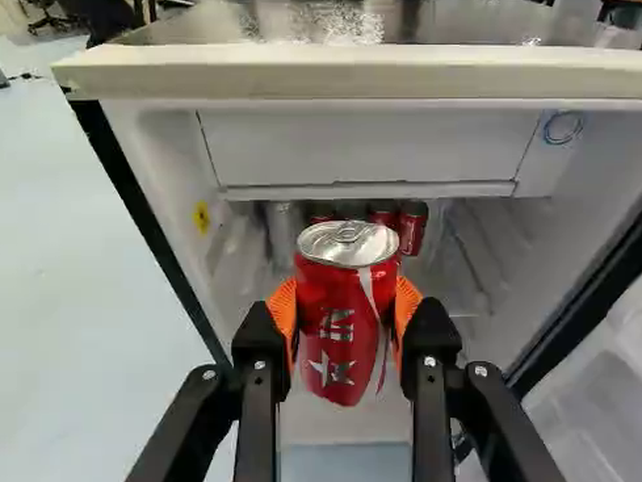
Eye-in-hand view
Should a planner that only sees the right half of the picture be able to grasp the fridge near (562, 145)?
Yes.

If the camera's view of one object were obstructed by the other after lining them up, which would be doing the obstructing, the red soda can near (347, 259) or the red metal can near (381, 210)?
The red soda can.

